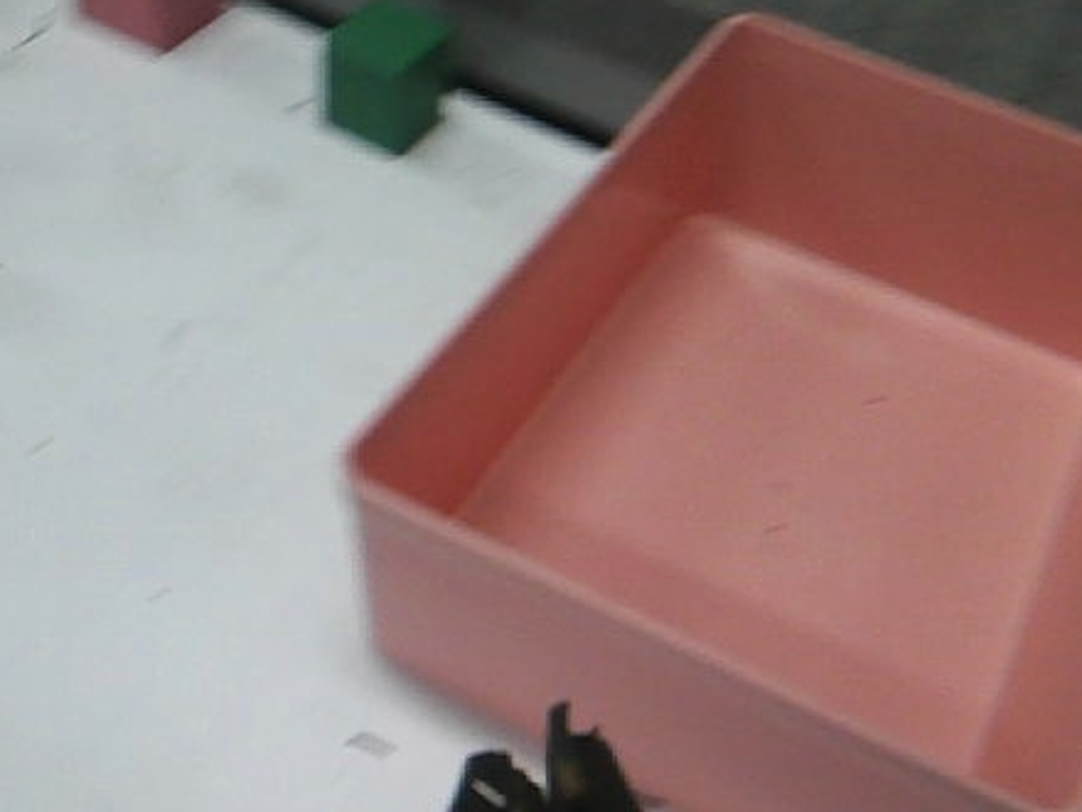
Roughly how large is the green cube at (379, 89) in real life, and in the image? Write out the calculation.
Physical size ~ 6.7 cm
Endpoints: (364, 136), (407, 6)
Size in pixels = sqrt((407 - 364)**2 + (136 - 6)**2) = 137 px
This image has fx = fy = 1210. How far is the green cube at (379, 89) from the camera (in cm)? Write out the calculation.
Depth = focal length * physical size / size in pixels = 1210 * 6.7 / 137 = 59.2 cm
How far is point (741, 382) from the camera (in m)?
0.547
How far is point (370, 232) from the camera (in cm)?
59.1
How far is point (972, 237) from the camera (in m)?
0.553
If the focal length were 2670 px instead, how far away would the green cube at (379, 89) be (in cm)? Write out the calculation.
Depth = focal length * physical size / size in pixels = 2670 * 6.7 / 137 = 130.6 cm
